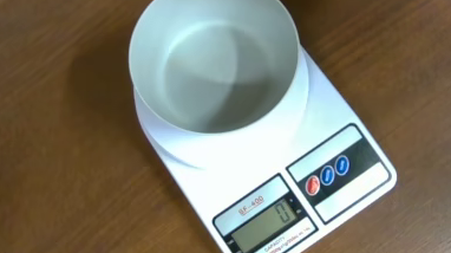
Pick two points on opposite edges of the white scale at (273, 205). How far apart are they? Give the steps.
Real size ≈ 15.4 cm
Edges: (192, 207), (347, 104)
Size in pixels = √((347 - 192)² + (207 - 104)²) = 186 px
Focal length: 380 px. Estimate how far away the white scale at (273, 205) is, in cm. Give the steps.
Distance from the camera = focal length × real size / size in pixels = 380 × 15.4 / 186 = 31.5 cm
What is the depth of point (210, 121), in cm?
30.2
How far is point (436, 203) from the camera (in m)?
0.317
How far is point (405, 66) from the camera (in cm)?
34.0
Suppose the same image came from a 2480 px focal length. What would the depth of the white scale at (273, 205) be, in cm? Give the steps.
Distance from the camera = focal length × real size / size in pixels = 2480 × 15.4 / 186 = 205.3 cm
